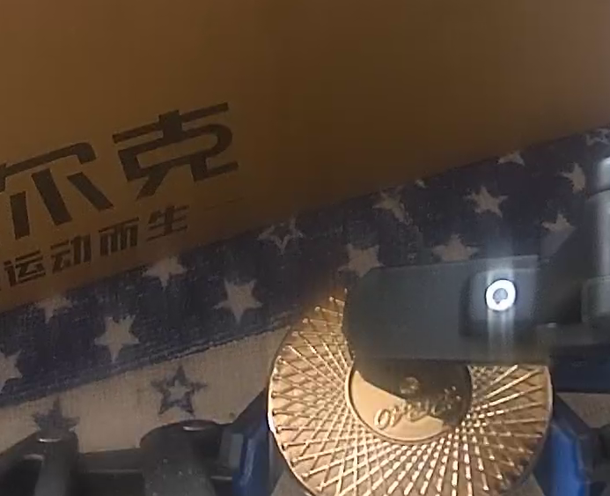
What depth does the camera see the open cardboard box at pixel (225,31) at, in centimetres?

15.1 cm

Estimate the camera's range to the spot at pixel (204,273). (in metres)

0.202 m

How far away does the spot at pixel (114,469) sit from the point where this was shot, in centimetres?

9.7 cm

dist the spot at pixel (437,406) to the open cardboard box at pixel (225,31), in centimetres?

9.8 cm

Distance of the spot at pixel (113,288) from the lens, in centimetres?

20.0 cm

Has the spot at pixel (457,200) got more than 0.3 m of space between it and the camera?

no

